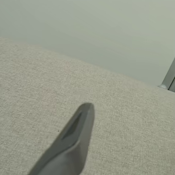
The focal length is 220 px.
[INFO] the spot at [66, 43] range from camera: 0.756 m
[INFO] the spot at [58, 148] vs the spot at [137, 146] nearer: The spot at [58, 148]
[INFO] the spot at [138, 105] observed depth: 0.350 m
